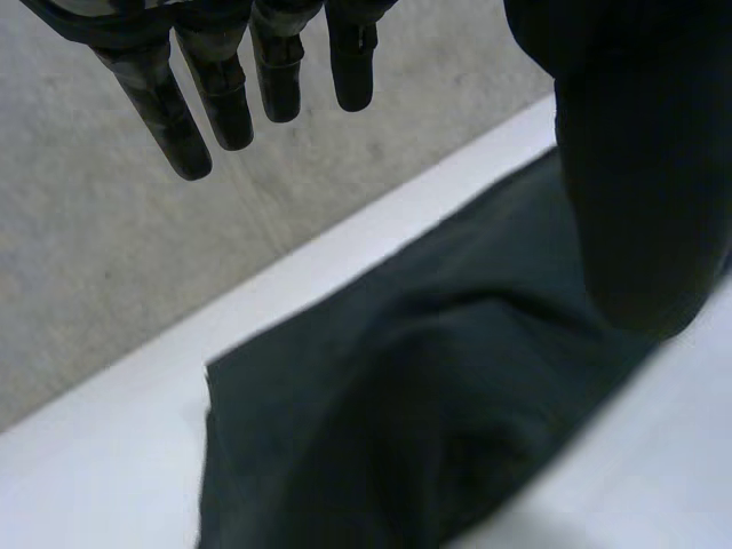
Input: Of the surface at x=244, y=327 and the surface at x=381, y=118, which has the smaller depth?
Output: surface at x=244, y=327
Input: Need to know the nearer one: the surface at x=79, y=316 or the surface at x=474, y=28.
Output: surface at x=79, y=316
Input: Order the surface at x=645, y=468 and the surface at x=61, y=153 by distance to the camera: which is closest?
Output: surface at x=645, y=468
